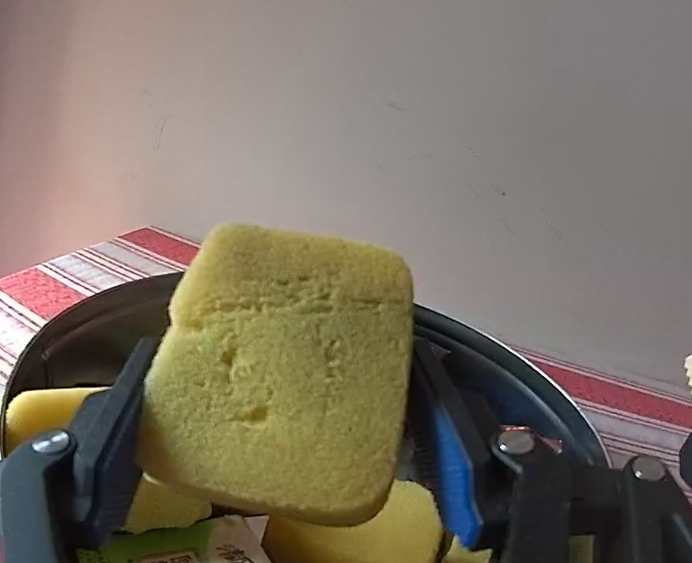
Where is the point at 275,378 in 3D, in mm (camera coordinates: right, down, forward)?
(-14, 20, 97)

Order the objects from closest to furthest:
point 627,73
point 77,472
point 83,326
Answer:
point 77,472 < point 83,326 < point 627,73

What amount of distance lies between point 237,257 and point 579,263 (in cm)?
40.3

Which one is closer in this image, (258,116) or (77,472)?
(77,472)

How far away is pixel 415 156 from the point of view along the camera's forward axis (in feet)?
1.417

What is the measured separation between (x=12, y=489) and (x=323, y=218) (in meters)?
0.426

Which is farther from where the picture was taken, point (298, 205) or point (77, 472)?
point (298, 205)

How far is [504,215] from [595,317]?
0.143 m

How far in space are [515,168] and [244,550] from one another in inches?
14.78

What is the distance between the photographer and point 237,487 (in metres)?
0.089

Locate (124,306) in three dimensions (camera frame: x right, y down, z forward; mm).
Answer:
(-116, 15, 237)

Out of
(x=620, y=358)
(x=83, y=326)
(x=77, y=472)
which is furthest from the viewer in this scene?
(x=620, y=358)

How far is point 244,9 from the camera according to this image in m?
0.419

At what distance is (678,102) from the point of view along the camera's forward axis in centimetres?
35.0

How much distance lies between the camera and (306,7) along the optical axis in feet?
1.333

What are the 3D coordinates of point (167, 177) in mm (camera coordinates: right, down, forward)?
(-197, -114, 500)

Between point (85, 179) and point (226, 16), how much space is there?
0.894ft

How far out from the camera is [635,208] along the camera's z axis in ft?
1.293

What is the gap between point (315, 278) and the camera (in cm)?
10.9

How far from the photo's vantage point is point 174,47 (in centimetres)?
44.8

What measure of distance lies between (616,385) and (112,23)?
0.685 metres

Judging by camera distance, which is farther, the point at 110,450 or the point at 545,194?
the point at 545,194

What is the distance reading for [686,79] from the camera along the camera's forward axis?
341 mm
